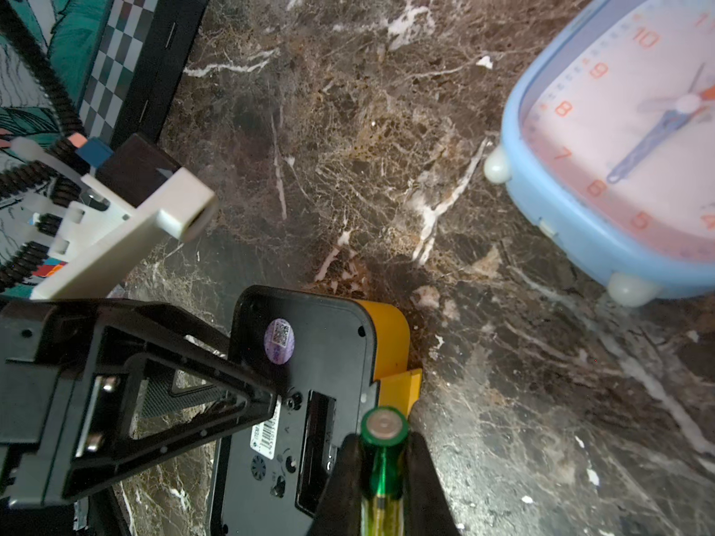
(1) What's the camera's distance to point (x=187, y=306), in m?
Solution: 0.29 metres, roughly.
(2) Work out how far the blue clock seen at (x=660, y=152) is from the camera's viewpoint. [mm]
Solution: 88 millimetres.
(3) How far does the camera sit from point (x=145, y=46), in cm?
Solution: I'd estimate 31 centimetres.
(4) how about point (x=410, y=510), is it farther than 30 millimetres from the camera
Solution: yes
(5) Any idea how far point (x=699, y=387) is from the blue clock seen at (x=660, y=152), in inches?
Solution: That's roughly 3 inches.
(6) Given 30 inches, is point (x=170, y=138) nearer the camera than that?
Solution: yes
